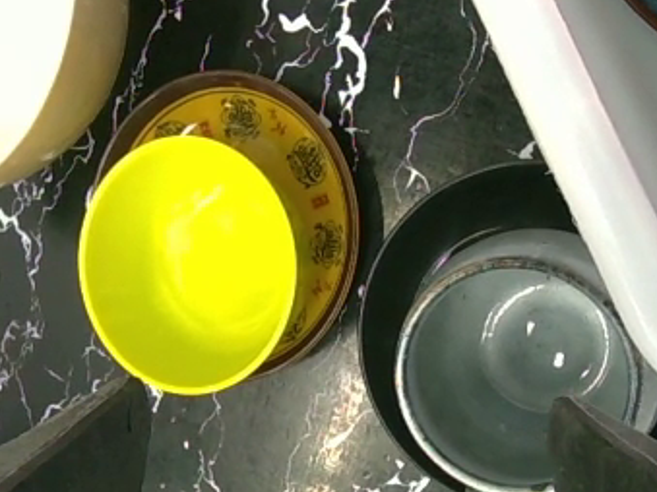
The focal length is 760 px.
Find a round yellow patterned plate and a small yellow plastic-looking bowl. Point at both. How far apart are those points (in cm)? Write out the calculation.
Round yellow patterned plate: at (239, 109), depth ≈ 36.7 cm
Small yellow plastic-looking bowl: at (188, 260), depth ≈ 37.8 cm
Offset in the image plane ≈ 7.7 cm
Depth offset = 37.8 - 36.7 = 1.1 cm
Straight-line distance = sqrt(offset in the image plane^2 + depth offset^2) = sqrt(7.7^2 + 1.1^2) = 7.8 cm
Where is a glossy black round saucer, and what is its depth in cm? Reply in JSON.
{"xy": [516, 196], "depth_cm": 31.3}
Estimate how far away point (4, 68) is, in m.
0.395
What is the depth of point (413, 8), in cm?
33.8
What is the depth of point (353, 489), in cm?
37.3
